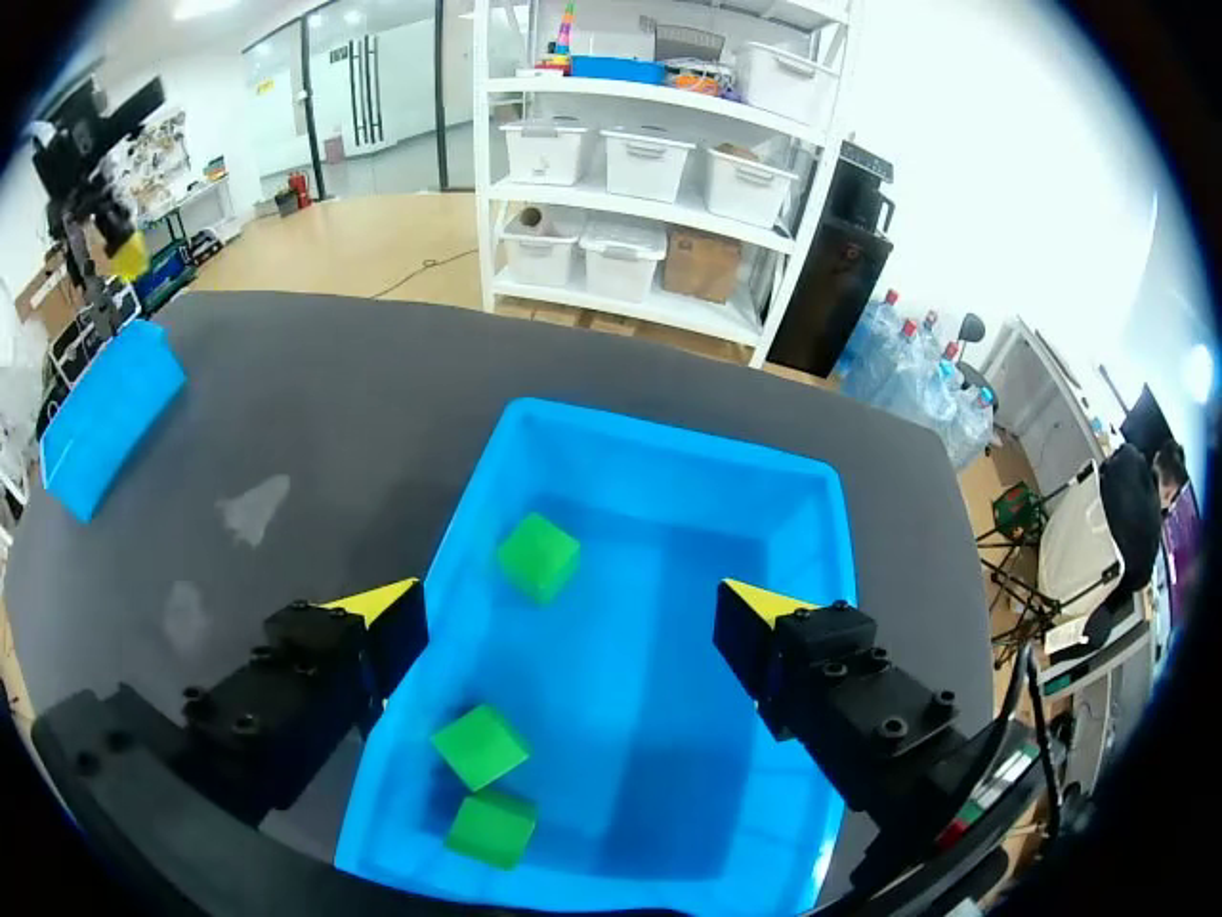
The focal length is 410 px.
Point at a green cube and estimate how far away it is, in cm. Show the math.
Pixel: (537, 554)
Edges: (516, 586), (560, 530)
Size in the image = √((560 − 516)² + (586 − 530)²) = 71 px
Physical size ≈ 3.4 cm
Distance from the camera = focal length × physical size ÷ size in the image = 410 × 3.4 ÷ 71 = 19.6 cm
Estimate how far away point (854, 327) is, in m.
1.263
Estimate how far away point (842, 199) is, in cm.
100.2
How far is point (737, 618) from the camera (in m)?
0.093
